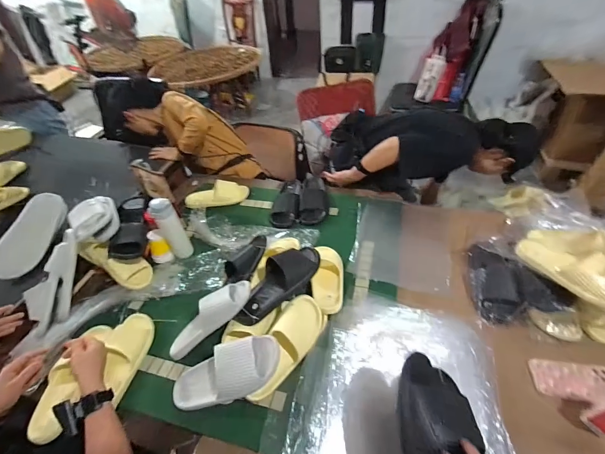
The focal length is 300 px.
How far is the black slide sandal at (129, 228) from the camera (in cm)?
103.7
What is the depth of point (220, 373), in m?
0.664
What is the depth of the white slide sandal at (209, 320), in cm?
76.9
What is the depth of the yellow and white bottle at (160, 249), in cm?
102.7
